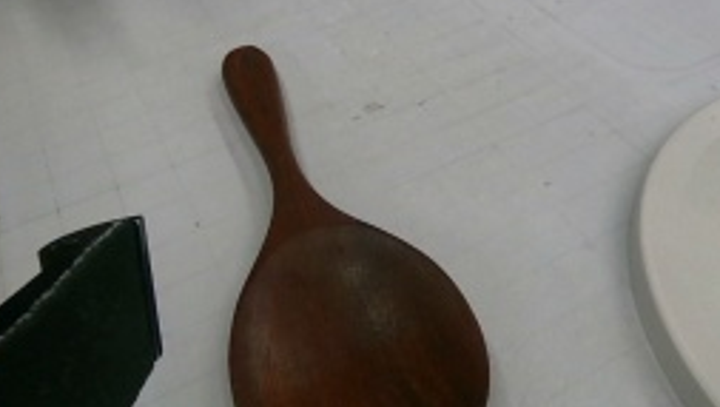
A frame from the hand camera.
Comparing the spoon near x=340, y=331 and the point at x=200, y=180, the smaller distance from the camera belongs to the spoon near x=340, y=331.
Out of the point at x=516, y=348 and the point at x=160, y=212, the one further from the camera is the point at x=160, y=212.
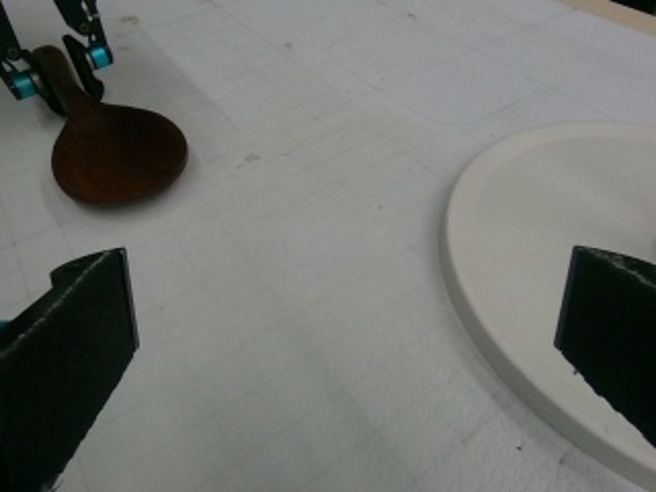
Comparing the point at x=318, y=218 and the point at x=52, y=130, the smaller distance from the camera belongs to the point at x=318, y=218.
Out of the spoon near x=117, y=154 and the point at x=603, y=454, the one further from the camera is the spoon near x=117, y=154.
